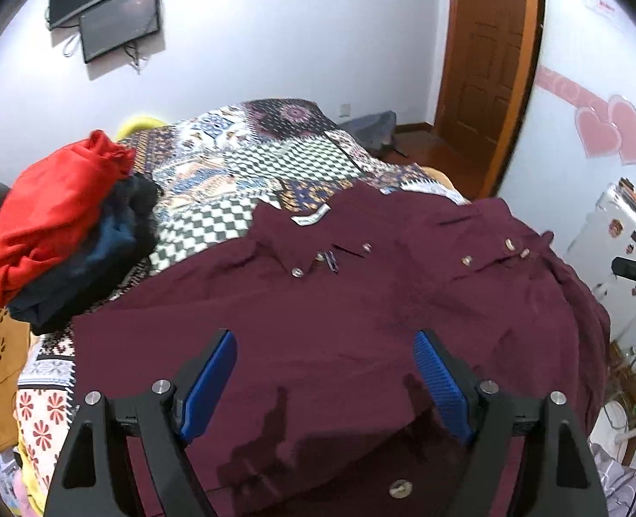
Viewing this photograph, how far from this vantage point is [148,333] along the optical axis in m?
0.218

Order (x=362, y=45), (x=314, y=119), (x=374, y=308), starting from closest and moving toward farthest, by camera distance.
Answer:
(x=374, y=308) → (x=314, y=119) → (x=362, y=45)

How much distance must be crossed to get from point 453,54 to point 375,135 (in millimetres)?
1025

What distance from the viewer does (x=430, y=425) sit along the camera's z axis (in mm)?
132

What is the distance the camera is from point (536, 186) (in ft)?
2.775

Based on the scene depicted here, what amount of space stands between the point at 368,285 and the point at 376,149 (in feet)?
4.487

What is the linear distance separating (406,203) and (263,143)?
0.424m

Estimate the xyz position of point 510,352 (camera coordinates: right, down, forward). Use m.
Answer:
(0.142, 0.069, 0.150)

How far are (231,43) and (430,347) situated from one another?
4.898 ft

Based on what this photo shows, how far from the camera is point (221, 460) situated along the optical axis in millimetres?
135

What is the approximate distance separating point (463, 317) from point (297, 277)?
0.565 feet

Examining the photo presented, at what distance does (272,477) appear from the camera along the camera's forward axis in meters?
0.122

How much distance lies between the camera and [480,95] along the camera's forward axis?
1.336 metres

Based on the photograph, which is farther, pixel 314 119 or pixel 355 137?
pixel 355 137

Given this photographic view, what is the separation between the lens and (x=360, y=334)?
8.68 inches

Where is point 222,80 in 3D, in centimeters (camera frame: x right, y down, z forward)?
(-50.3, -92.2, 108.9)

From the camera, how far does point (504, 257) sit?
0.208 metres

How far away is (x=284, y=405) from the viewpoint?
177 millimetres

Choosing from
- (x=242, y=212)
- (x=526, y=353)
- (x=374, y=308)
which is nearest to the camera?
(x=526, y=353)

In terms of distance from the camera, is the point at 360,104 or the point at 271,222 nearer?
the point at 271,222

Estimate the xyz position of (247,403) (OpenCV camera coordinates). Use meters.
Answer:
(-0.055, 0.112, 0.180)

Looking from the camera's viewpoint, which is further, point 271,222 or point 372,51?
point 372,51

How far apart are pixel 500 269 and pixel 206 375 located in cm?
23.4
